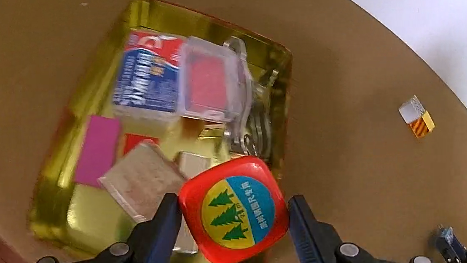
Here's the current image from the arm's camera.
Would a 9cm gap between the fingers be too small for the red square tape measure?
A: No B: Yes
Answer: A: No
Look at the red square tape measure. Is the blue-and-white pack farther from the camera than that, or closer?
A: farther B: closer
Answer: A: farther
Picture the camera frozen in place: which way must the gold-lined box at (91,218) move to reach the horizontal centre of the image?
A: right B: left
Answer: A: right
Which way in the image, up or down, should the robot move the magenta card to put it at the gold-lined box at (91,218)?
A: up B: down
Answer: B: down
